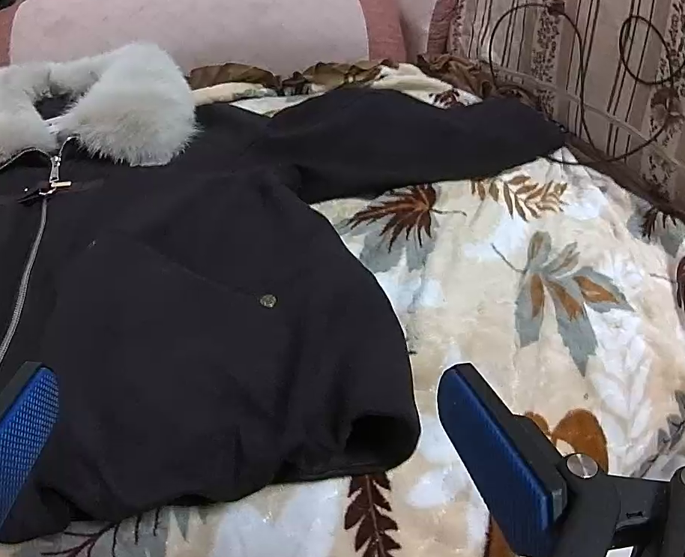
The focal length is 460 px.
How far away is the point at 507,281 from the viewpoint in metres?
0.365

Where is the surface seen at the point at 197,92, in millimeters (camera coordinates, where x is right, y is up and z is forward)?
(-217, 286, 641)

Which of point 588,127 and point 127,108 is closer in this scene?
point 127,108

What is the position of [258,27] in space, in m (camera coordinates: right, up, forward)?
(-0.127, 0.418, 0.677)

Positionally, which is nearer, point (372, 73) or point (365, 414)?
point (365, 414)

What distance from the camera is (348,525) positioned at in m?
0.208

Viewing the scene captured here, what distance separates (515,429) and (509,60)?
769 millimetres

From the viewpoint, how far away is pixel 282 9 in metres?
0.695

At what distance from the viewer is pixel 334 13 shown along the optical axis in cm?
73.2

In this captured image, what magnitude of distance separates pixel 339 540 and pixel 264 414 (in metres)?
0.077

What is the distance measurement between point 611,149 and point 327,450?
570 millimetres

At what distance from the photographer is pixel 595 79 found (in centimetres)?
54.4

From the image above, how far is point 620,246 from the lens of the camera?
415 mm

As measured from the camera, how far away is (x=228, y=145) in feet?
1.554

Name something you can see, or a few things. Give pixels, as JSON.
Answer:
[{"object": "striped cushion", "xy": [654, 76]}]

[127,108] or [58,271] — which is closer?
[58,271]

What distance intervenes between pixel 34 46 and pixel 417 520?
79.1cm

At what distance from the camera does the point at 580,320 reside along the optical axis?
33.0 centimetres
